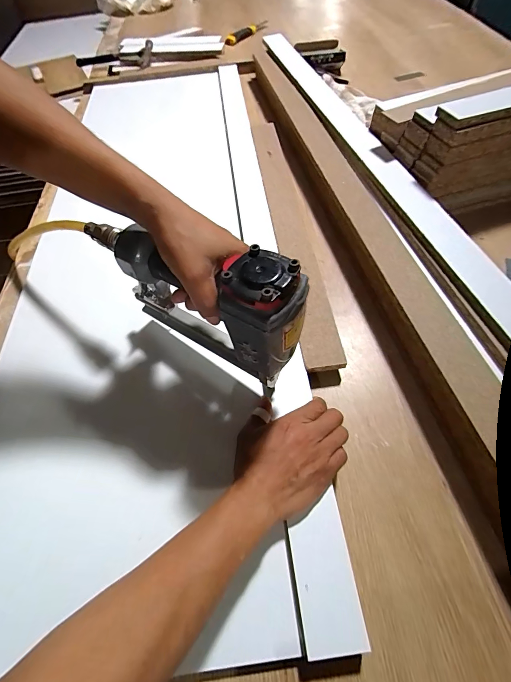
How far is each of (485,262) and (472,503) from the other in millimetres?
281

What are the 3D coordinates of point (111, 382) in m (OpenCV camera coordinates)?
(-0.181, 0.053, 0.414)

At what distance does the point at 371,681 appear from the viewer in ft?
0.875

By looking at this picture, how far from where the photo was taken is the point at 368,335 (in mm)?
448

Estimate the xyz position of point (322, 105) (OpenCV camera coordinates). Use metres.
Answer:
(0.138, -0.484, 0.672)

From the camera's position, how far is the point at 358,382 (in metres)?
0.406

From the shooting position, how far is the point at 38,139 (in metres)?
0.245

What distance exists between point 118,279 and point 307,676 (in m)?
0.593

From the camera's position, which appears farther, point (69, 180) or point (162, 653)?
point (69, 180)

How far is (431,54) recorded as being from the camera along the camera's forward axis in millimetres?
1008

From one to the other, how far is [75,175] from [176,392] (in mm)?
246

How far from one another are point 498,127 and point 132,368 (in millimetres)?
593

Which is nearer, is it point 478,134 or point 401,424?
point 401,424

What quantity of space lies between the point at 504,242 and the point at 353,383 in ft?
1.186

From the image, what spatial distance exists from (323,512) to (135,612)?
0.182 meters

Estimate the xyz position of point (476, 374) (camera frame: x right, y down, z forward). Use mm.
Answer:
(223, 34, 331)

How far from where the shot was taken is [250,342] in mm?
273

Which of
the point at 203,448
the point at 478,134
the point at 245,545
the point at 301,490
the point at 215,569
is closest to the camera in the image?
the point at 215,569

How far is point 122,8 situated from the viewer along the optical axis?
1.267 m

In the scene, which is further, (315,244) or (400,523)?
(315,244)

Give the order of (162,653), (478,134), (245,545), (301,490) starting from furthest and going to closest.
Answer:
(478,134) → (301,490) → (245,545) → (162,653)

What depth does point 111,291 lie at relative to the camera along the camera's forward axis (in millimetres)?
607

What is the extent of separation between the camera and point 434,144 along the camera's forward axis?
474 millimetres
